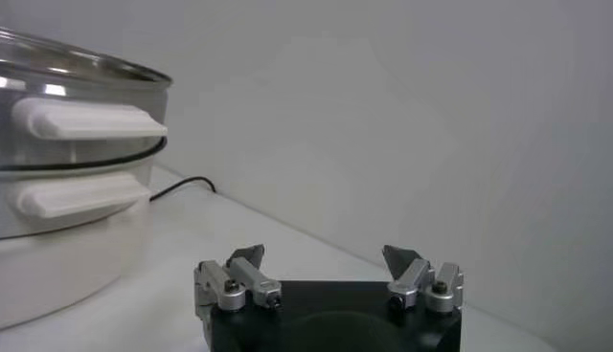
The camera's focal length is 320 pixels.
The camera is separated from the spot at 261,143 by fifty-nine centimetres.
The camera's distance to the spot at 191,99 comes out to sixty-four centimetres.
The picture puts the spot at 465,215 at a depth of forty-eight centimetres.
